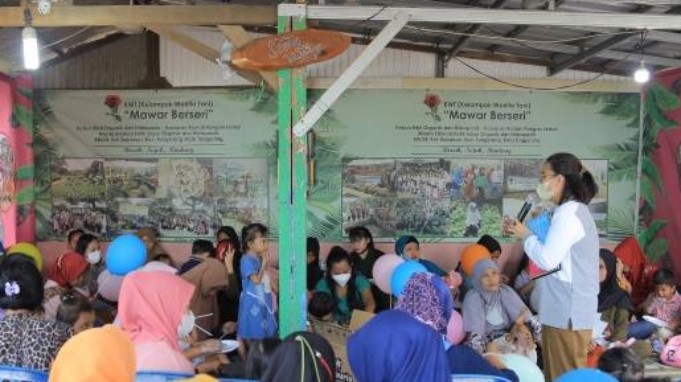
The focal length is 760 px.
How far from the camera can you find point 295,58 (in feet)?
13.9

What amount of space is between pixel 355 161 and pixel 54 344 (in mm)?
5512

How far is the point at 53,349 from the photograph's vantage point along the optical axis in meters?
2.80

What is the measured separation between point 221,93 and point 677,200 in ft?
15.4

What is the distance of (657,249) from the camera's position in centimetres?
793

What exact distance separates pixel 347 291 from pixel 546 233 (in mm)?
3167

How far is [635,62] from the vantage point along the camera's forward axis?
7.78m

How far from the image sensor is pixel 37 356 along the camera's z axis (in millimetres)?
2766

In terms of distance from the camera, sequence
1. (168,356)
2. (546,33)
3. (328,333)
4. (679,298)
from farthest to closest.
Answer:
(546,33), (679,298), (328,333), (168,356)

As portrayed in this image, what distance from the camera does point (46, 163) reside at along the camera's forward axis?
26.0 feet

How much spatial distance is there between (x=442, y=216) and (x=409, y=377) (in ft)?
20.3

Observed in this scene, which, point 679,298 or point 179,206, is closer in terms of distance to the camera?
point 679,298

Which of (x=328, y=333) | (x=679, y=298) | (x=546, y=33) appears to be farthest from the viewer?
(x=546, y=33)

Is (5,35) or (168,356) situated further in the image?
(5,35)

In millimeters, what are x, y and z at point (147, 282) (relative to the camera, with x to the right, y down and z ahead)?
(-891, 421, 3446)

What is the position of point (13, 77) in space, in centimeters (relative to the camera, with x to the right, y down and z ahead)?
(-328, -114, 753)

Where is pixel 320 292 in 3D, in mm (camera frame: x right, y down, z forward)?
(-164, 835, 6190)

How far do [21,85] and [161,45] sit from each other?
149cm

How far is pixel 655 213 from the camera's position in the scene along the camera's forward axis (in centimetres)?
804

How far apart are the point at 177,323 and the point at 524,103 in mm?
5669

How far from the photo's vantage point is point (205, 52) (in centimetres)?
570

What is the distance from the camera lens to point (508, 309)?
5168 millimetres
